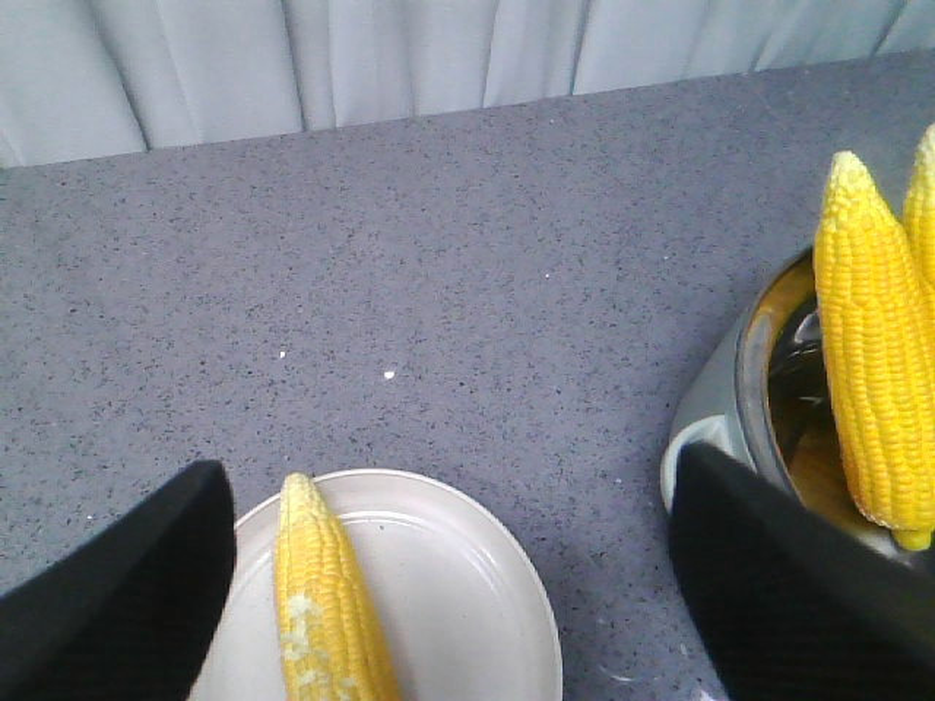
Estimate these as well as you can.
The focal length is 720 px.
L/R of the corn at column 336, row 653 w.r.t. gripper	Left
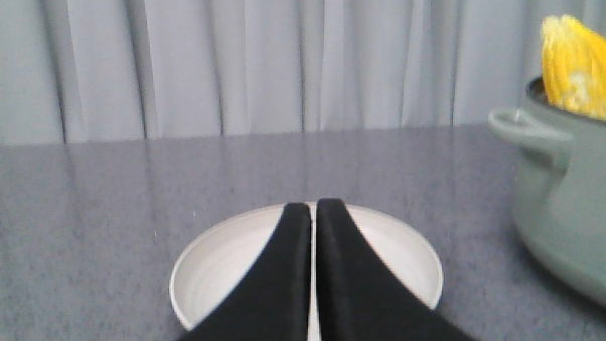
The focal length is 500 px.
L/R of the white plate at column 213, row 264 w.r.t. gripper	Left
